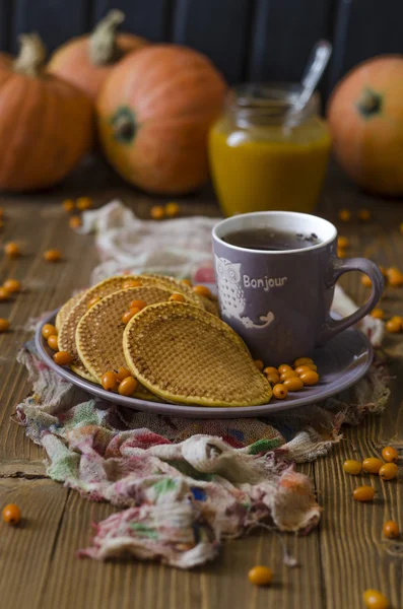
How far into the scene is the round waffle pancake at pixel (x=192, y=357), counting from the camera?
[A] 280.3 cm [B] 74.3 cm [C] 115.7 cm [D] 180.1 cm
B
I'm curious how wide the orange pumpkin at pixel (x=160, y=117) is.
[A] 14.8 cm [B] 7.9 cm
A
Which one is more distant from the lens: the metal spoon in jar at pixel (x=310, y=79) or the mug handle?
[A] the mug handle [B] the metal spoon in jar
B
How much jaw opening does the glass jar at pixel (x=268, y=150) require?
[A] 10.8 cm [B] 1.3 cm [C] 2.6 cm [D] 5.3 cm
A
